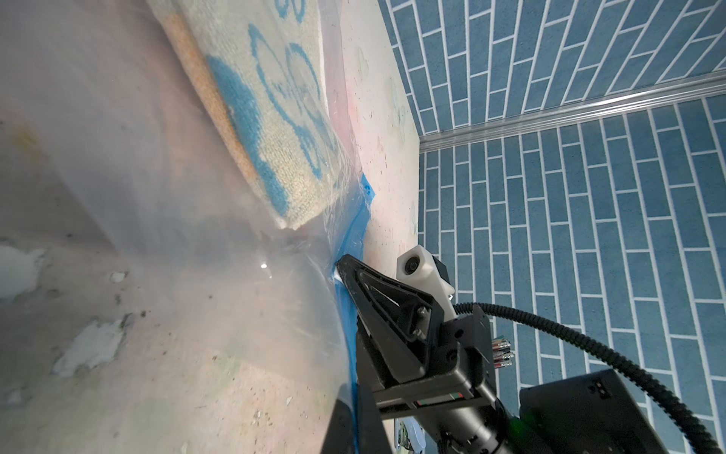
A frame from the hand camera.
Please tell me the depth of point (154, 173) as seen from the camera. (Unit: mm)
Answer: Roughly 112 millimetres.
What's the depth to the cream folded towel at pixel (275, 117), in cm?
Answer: Roughly 15.1 centimetres.
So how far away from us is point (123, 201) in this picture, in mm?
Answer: Roughly 102 millimetres.
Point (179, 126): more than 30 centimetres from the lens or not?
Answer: Nope.
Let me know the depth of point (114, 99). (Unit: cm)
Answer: Roughly 10.0 centimetres.
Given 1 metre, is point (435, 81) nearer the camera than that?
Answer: Yep.
